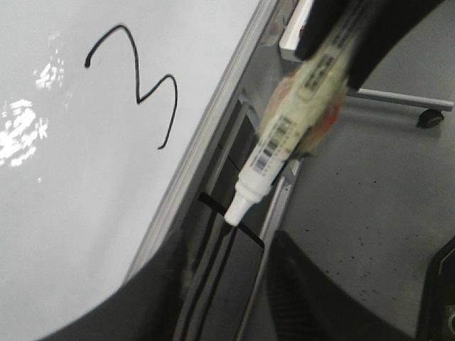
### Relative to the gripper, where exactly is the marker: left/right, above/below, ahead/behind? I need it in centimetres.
right 2.8 centimetres, then up 4.5 centimetres, then forward 2.8 centimetres

